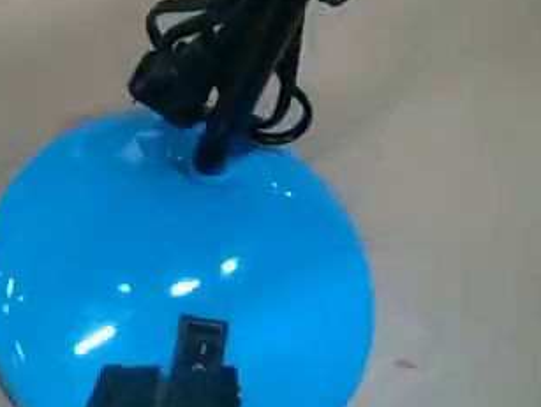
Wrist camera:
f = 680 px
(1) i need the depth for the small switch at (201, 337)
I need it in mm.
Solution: Roughly 199mm from the viewpoint.
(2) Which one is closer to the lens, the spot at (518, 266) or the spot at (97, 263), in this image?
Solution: The spot at (97, 263) is the nearer one.
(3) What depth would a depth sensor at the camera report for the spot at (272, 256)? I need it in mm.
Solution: I'd estimate 252mm.
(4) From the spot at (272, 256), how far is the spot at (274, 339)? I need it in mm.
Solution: roughly 32mm
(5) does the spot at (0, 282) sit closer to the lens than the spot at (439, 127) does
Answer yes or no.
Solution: yes
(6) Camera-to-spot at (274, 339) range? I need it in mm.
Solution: I'd say 235mm.
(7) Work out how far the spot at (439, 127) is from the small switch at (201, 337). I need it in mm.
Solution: Estimated: 176mm.
